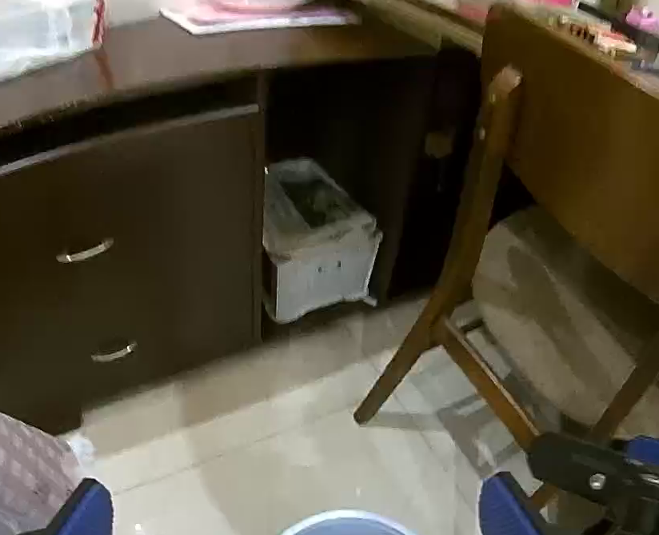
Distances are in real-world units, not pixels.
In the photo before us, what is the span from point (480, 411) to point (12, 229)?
0.942 m

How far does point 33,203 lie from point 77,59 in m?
0.262

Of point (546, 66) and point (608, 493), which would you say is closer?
point (608, 493)

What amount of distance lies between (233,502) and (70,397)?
37.1 centimetres

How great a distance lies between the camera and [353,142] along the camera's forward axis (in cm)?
104.1

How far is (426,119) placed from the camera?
2.767 ft

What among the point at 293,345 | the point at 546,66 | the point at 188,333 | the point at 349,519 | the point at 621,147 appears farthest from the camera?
the point at 293,345

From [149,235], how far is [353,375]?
54.6cm

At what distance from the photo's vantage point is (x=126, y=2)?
81.0cm

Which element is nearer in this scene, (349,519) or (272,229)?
(349,519)

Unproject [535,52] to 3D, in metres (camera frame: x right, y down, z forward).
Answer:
(0.195, -0.210, 0.409)

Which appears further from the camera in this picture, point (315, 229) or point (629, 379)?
point (315, 229)

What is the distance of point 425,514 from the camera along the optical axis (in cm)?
81.2

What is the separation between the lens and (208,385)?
3.170 feet

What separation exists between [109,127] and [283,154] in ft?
2.129

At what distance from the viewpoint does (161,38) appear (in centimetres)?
71.3

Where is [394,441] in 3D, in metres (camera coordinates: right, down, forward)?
(0.133, 0.340, 0.922)

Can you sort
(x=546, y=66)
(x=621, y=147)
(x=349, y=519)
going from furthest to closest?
(x=349, y=519)
(x=546, y=66)
(x=621, y=147)

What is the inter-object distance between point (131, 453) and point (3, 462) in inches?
24.16

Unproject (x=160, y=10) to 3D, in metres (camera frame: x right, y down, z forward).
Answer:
(-0.323, -0.532, 0.856)

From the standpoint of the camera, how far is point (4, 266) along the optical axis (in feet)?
1.892

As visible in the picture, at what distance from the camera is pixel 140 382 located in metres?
0.896

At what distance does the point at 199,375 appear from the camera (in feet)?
3.222
